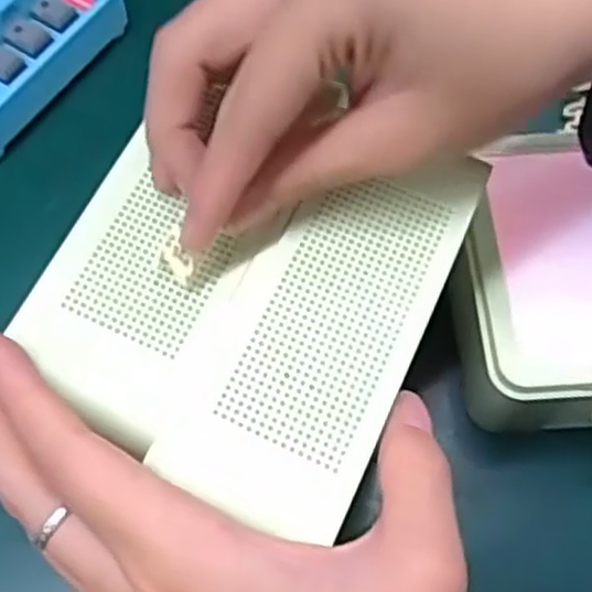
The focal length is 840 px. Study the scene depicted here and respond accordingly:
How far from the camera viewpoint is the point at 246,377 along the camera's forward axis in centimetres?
23.3

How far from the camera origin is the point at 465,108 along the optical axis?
0.703 ft

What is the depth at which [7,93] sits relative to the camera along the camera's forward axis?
1.186 feet

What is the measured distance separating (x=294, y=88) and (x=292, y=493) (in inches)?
4.04

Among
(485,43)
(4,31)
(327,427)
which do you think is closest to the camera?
(485,43)

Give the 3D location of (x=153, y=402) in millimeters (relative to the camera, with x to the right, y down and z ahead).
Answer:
(-39, 29, 230)

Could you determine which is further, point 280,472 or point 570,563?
point 570,563

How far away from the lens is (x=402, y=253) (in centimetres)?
24.8

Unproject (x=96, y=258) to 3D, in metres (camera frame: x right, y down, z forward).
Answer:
(-0.058, -0.011, 0.242)

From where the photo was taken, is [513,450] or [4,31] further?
[4,31]

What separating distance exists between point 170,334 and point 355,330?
0.172 feet

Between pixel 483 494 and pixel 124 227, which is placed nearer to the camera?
pixel 124 227

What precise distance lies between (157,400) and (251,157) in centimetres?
7.1

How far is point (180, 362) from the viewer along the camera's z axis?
0.236 metres

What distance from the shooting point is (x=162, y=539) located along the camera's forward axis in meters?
0.200

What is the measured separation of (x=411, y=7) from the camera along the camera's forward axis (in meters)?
0.200

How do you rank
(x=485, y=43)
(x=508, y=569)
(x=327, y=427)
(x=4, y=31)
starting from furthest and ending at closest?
1. (x=4, y=31)
2. (x=508, y=569)
3. (x=327, y=427)
4. (x=485, y=43)

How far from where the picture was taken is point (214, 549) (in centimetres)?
20.1

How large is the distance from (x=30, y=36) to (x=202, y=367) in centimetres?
21.3

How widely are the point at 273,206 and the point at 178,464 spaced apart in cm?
7.4

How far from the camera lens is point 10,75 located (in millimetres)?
362

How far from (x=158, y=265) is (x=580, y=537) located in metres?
0.193

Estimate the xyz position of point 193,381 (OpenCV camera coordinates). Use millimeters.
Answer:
(-28, 24, 233)
